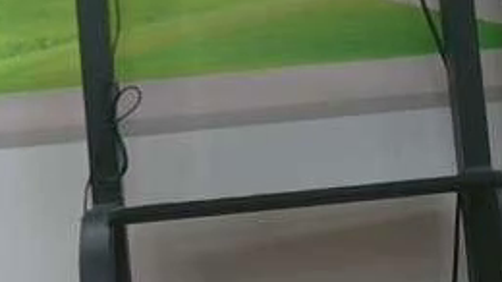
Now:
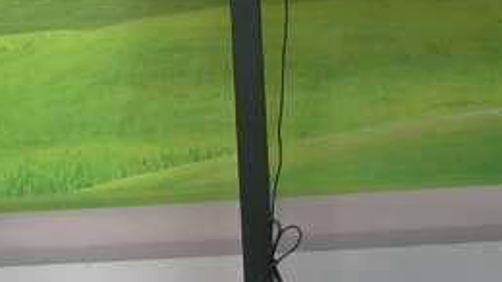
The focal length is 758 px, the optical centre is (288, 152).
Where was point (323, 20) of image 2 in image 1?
out of view
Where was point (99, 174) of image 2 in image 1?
out of view
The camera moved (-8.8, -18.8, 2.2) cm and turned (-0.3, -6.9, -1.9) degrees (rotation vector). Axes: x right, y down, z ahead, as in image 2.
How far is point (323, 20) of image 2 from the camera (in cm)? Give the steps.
In image 1: out of view, so can't triangulate
Estimated depth ≈ 115.7 cm
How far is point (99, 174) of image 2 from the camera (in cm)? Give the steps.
In image 1: out of view, so can't triangulate
Estimated depth ≈ 117.8 cm
